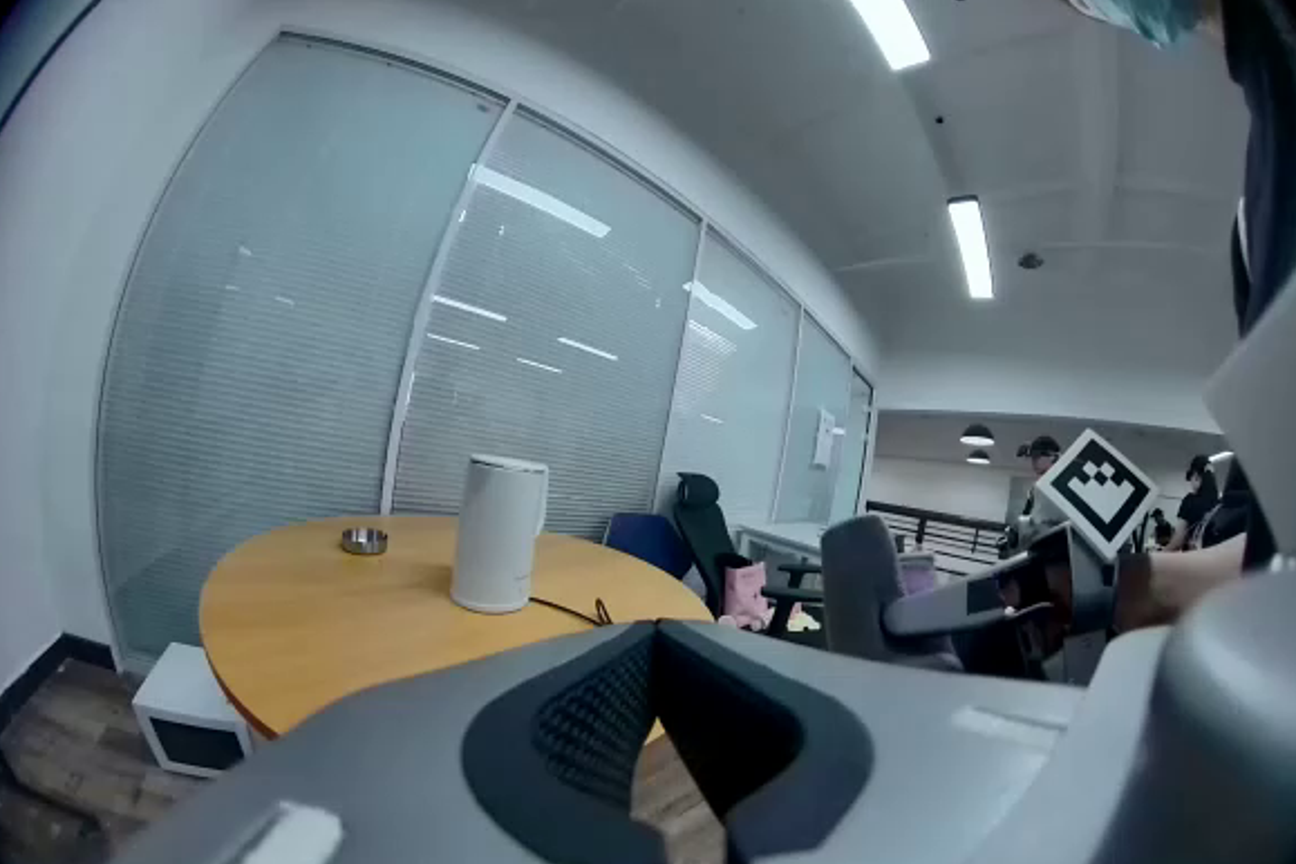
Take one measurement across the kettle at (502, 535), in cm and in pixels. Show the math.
Physical size ≈ 13.1 cm
Opposite edges: (459, 529), (537, 541)
Size in pixels = √((537 - 459)² + (541 - 529)²) = 79 px
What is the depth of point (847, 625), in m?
0.213
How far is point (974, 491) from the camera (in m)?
4.162
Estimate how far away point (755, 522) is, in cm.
220.9
